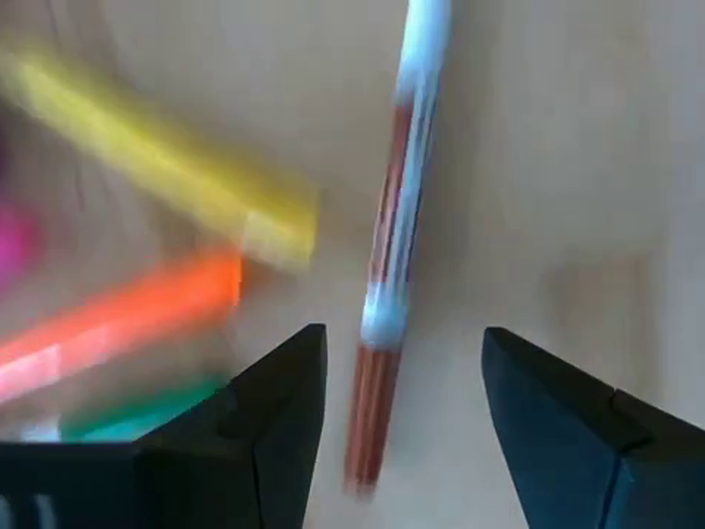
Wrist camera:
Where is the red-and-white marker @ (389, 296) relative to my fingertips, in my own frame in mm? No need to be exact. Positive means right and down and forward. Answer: (-5, -8, 15)
